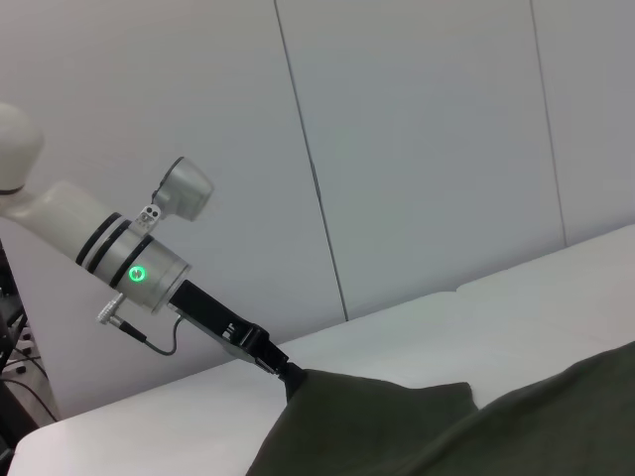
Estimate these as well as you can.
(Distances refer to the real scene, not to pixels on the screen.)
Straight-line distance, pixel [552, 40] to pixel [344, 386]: 0.626 m.
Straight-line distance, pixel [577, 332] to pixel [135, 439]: 0.488 m.
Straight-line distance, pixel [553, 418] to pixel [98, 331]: 0.554 m.
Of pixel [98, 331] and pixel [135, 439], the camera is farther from pixel [98, 331].
